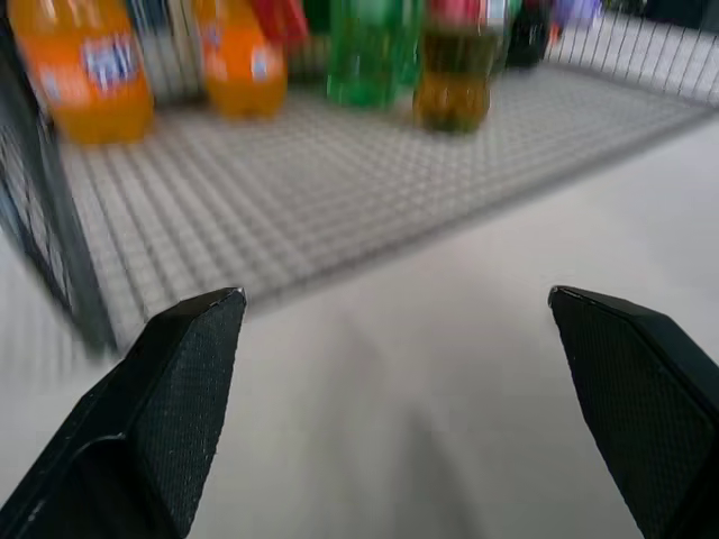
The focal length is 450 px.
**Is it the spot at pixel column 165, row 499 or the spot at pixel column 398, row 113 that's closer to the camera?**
The spot at pixel column 165, row 499

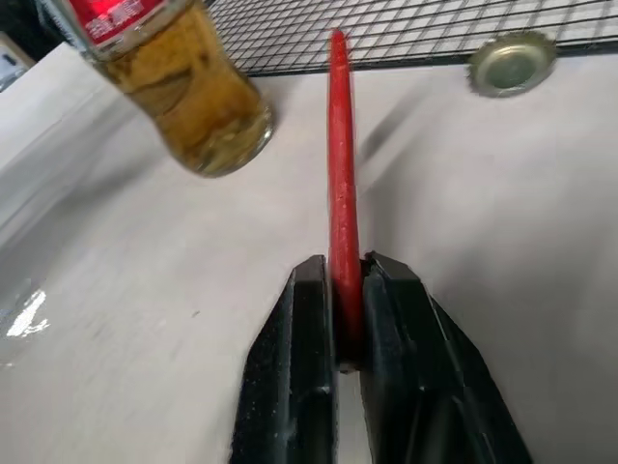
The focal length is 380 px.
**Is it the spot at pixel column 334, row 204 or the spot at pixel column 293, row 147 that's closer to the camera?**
The spot at pixel column 334, row 204

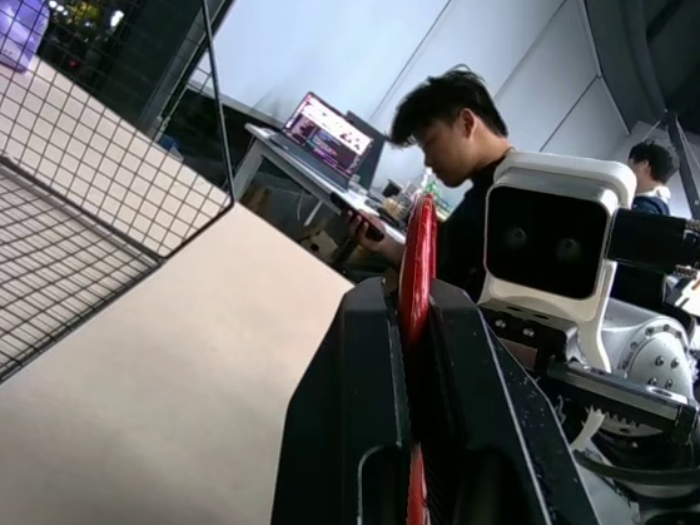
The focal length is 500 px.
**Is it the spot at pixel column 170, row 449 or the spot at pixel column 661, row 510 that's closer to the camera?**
The spot at pixel column 170, row 449

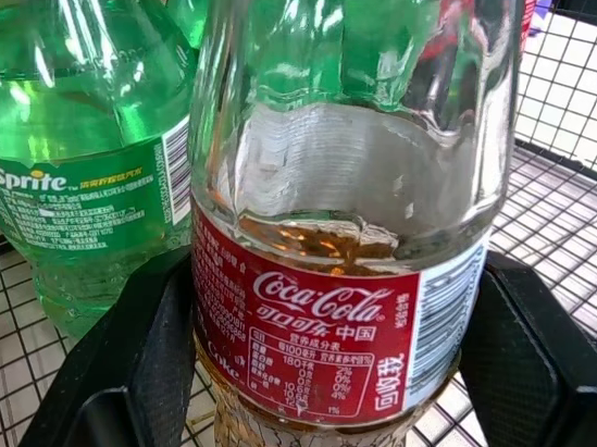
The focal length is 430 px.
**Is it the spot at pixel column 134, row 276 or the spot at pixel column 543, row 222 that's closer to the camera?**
The spot at pixel column 134, row 276

